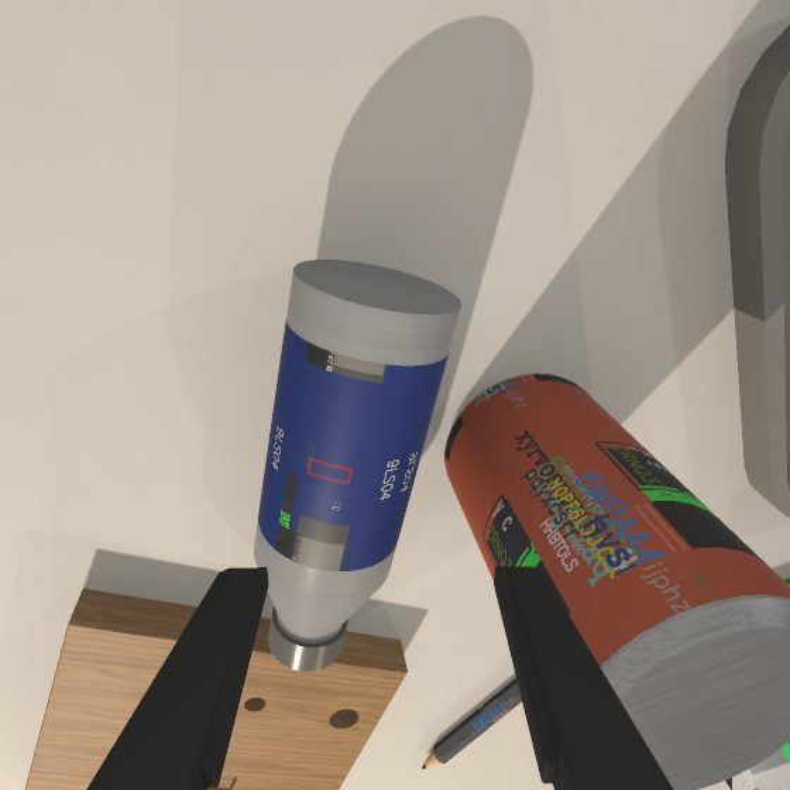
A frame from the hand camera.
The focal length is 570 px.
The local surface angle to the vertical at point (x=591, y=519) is 0 deg.
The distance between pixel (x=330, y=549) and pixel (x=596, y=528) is 8.1 cm.
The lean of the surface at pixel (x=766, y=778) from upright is 89 deg.
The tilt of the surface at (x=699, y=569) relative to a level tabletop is 90 deg.
